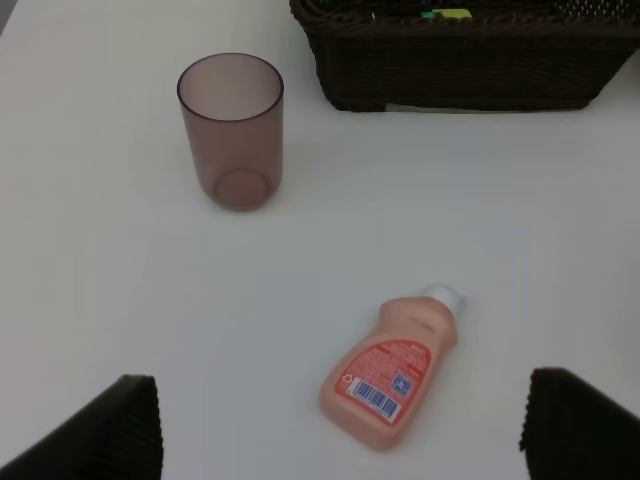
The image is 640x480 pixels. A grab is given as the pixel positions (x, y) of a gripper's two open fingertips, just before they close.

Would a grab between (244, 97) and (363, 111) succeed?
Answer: No

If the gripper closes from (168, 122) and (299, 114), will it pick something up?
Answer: Yes

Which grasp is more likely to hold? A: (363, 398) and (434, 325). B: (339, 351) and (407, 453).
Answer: B

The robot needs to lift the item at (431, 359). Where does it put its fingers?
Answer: [[353, 330], [449, 392]]

